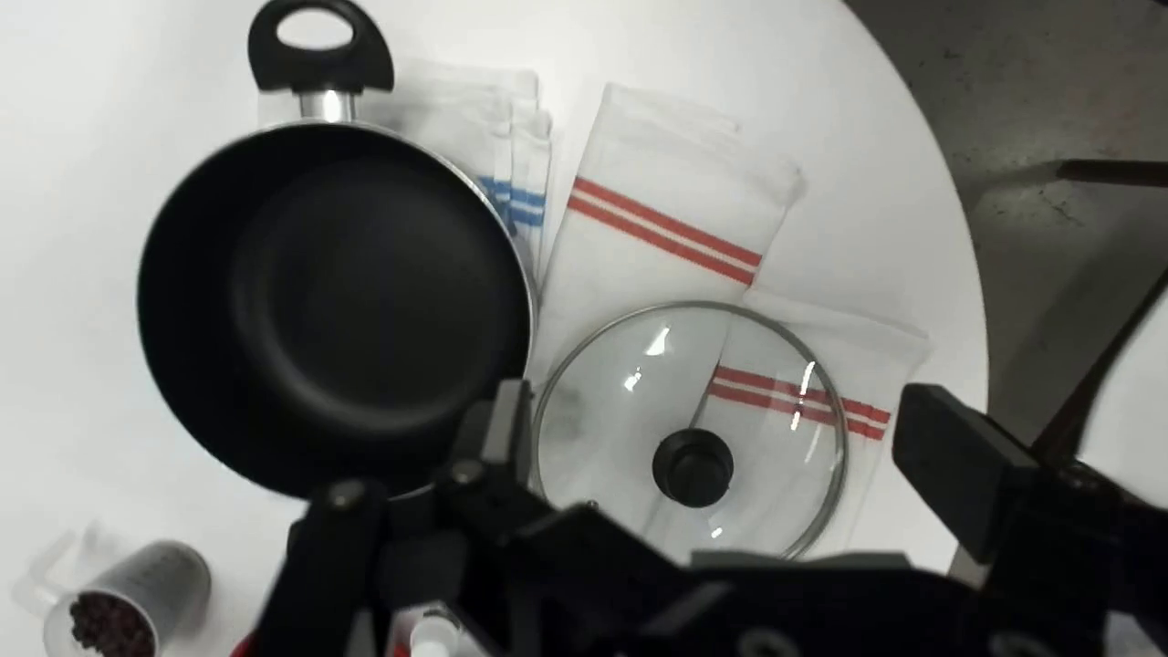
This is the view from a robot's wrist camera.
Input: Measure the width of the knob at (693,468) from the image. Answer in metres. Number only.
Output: 0.060
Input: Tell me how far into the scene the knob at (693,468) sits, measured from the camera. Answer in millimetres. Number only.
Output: 474
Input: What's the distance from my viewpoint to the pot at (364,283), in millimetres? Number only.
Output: 498
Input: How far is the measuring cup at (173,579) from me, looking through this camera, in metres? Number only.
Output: 0.521
